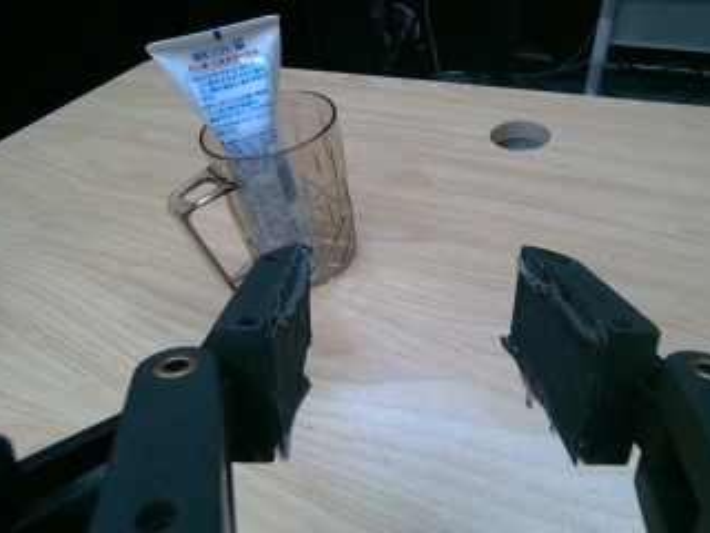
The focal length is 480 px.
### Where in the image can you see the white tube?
(231, 94)

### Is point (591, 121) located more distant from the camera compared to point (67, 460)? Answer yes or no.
Yes.

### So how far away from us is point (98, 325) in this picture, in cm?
Roughly 32.1 centimetres.

